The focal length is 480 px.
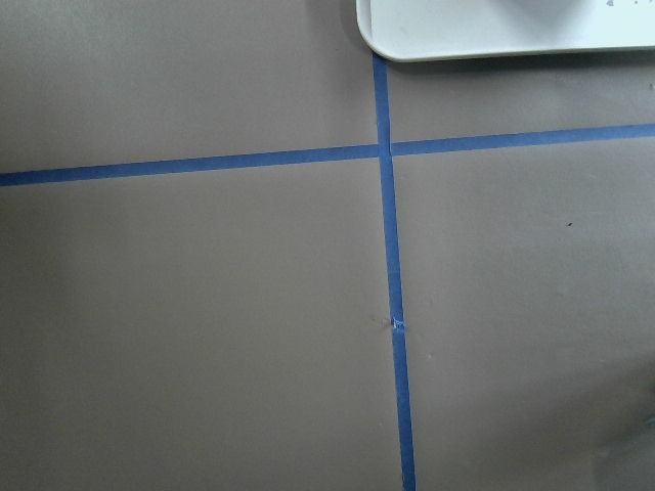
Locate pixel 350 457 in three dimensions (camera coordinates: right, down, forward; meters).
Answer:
(0.017, 0.162, 0.367)

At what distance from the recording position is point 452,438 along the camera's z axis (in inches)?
14.44

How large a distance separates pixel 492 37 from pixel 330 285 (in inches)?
8.72

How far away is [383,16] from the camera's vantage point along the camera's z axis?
353mm

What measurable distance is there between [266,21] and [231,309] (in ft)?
0.720

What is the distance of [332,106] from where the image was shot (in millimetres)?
360

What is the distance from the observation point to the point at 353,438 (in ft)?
1.204

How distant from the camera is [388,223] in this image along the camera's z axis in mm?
363

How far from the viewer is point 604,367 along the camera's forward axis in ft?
1.197

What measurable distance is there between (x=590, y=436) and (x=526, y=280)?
131mm

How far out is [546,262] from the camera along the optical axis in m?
0.363

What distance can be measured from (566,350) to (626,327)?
4.9 cm

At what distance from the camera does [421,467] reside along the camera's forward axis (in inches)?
14.47

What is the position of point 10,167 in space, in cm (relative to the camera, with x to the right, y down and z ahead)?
(-24.3, -6.2, 36.3)

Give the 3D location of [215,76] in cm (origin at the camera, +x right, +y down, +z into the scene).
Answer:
(-8.5, -13.0, 36.0)

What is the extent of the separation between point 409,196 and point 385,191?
0.019 m

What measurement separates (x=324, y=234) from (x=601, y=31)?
25.6cm

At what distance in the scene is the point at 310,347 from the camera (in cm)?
36.5
